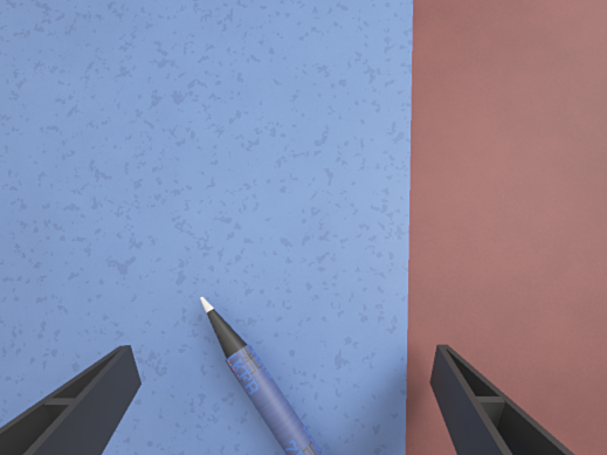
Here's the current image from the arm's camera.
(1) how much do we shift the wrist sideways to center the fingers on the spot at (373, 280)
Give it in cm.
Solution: 3.3 cm to the right.
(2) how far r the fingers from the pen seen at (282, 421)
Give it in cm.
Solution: 1.9 cm.
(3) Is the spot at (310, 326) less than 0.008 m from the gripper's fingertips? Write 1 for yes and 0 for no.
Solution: 0
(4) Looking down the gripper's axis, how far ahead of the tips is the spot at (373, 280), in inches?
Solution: 0.9 in.
